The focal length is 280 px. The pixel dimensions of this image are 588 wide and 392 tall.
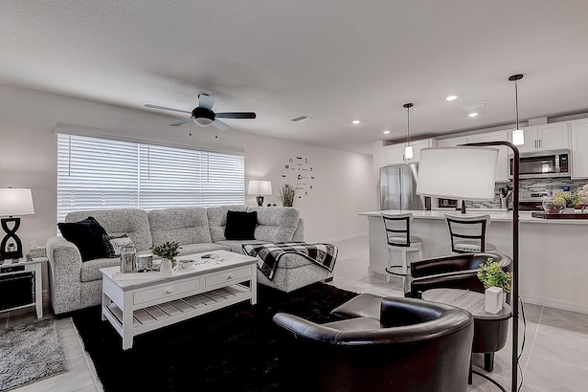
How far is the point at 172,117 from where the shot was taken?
4.56 metres

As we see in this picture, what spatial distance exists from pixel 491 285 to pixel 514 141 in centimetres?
262

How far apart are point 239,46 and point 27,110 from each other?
2854 mm

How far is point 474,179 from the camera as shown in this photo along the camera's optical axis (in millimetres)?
1425

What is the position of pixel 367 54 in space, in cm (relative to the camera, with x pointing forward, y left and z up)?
(259, -67, 129)

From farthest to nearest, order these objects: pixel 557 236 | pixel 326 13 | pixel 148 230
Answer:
1. pixel 148 230
2. pixel 557 236
3. pixel 326 13

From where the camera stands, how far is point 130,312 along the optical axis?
84.9 inches

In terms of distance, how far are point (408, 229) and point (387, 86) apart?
1.75 m

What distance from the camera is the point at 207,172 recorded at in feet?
16.5

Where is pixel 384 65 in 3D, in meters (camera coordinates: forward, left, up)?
(2.80, -0.89, 1.29)

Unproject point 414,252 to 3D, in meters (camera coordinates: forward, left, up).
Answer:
(3.89, -1.65, -0.78)

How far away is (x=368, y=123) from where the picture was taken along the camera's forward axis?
501 centimetres

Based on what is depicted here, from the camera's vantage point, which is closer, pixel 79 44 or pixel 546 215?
pixel 79 44

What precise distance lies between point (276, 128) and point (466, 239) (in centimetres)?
356

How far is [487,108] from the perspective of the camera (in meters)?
4.17

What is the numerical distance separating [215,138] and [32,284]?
10.6 feet

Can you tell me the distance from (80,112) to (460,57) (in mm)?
4486

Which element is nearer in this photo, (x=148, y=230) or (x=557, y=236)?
(x=557, y=236)

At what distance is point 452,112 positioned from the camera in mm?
4397

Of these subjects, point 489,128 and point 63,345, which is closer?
point 63,345

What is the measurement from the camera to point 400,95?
143 inches

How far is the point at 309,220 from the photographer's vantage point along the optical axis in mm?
6712

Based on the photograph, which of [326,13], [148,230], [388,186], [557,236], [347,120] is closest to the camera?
[326,13]
